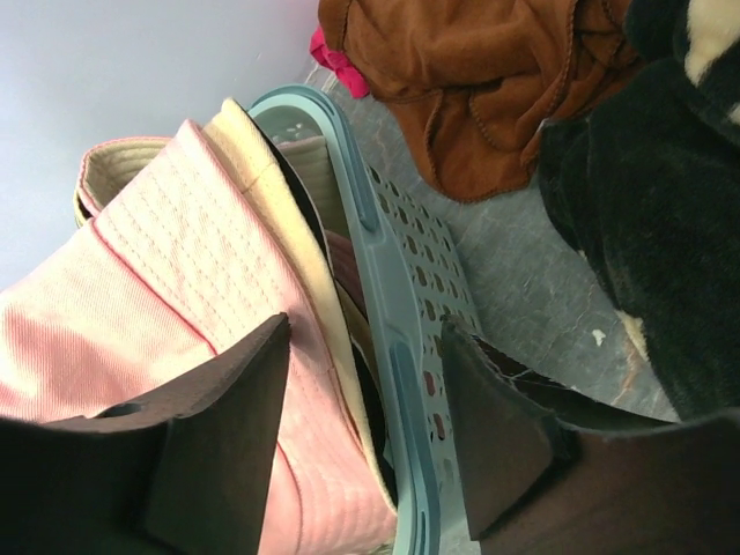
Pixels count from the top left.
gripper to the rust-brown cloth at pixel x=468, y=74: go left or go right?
Right
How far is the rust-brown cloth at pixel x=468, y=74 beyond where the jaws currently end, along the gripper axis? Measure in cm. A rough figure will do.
25 cm
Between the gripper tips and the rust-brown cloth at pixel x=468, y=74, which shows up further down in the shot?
The gripper tips
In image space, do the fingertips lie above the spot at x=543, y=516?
Yes
